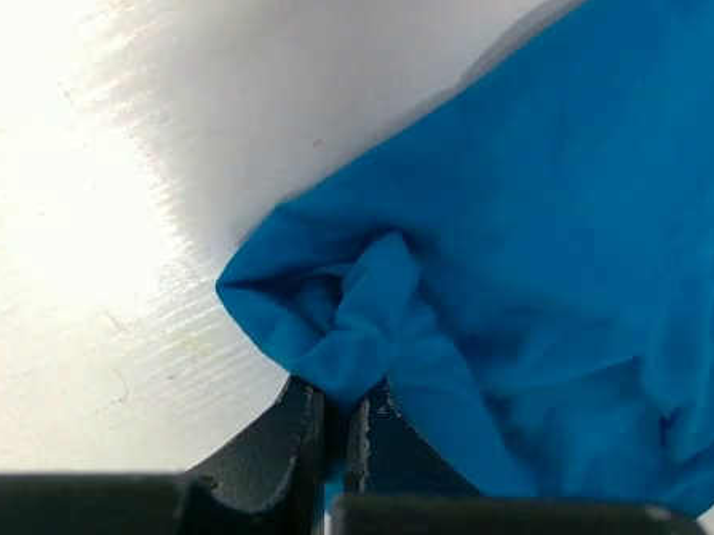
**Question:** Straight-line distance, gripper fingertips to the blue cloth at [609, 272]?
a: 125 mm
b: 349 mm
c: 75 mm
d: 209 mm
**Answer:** c

